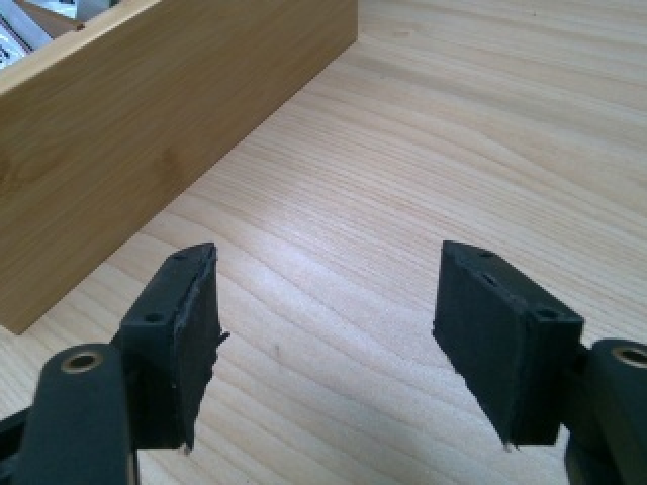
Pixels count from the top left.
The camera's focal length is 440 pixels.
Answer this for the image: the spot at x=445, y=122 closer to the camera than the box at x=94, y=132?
No
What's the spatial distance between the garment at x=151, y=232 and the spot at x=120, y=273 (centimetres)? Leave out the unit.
No garment visible
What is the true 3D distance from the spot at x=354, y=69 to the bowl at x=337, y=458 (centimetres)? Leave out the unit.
No bowl in this image
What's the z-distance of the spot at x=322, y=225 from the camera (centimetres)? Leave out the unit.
17.5
